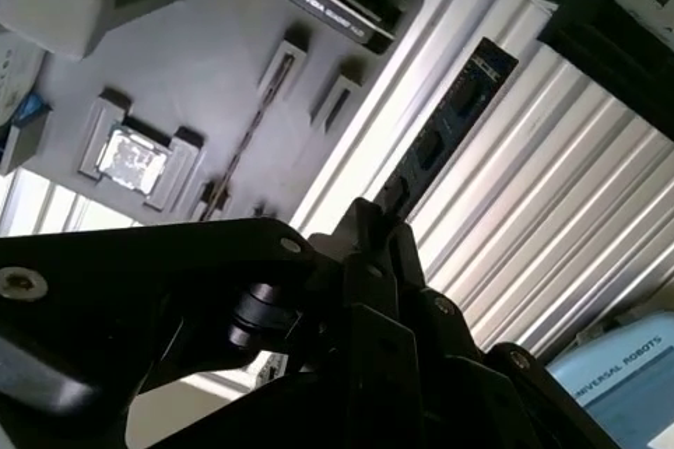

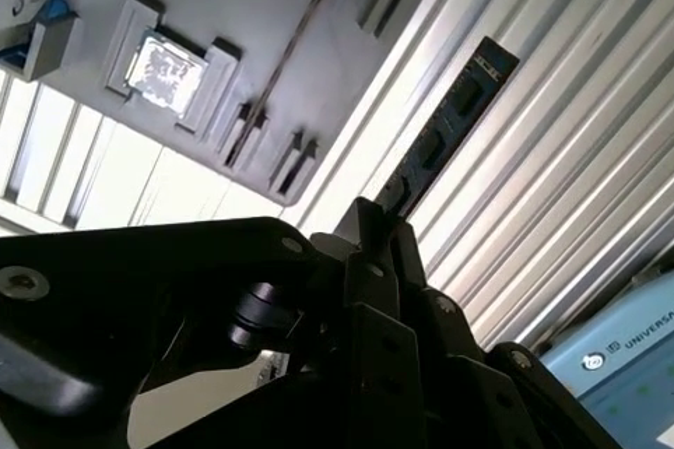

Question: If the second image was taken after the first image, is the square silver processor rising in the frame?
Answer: yes

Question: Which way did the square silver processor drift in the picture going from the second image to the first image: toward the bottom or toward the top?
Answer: toward the bottom

